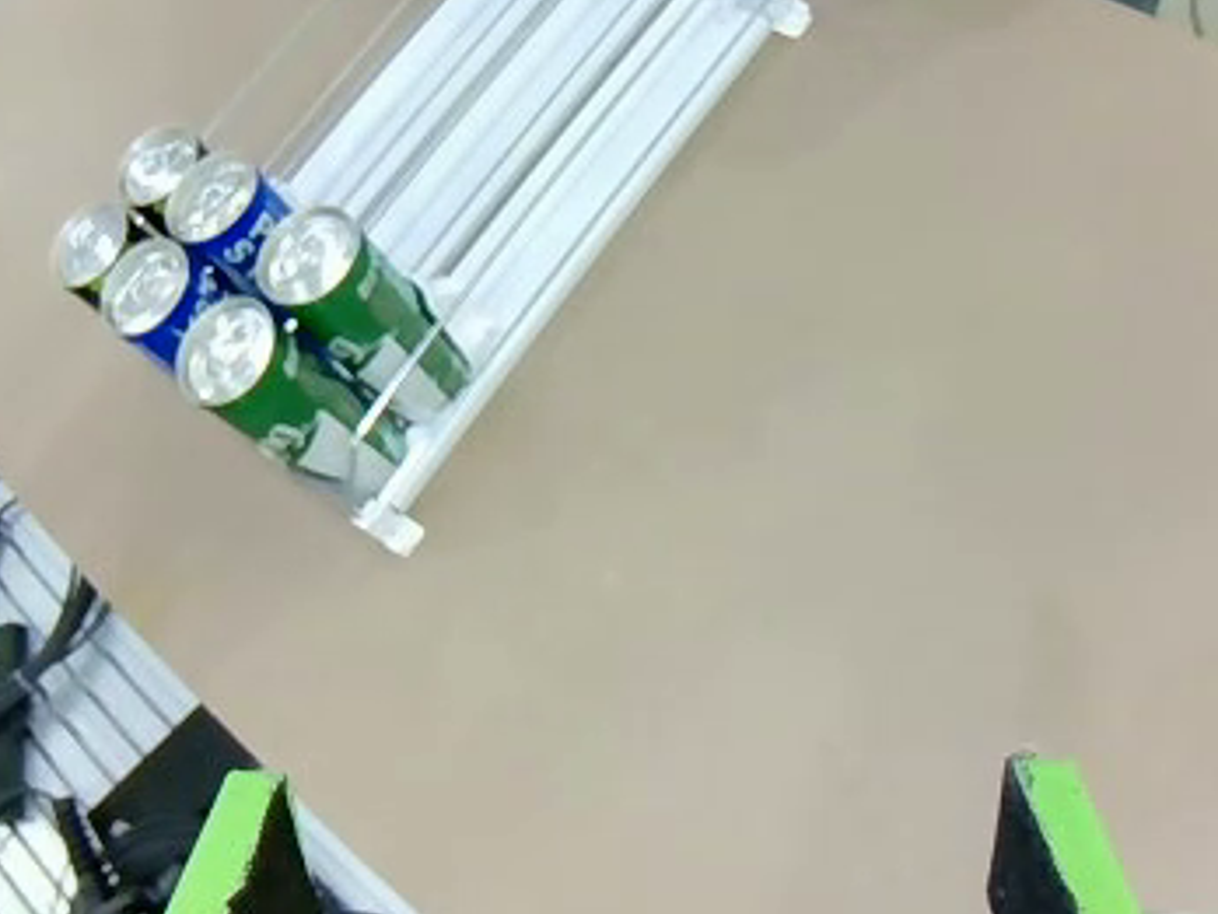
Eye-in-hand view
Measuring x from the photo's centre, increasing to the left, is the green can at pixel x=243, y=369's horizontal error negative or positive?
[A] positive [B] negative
[A]
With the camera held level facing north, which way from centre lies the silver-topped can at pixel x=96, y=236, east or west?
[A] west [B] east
[A]
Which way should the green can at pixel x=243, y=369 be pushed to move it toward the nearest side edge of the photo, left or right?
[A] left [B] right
[A]
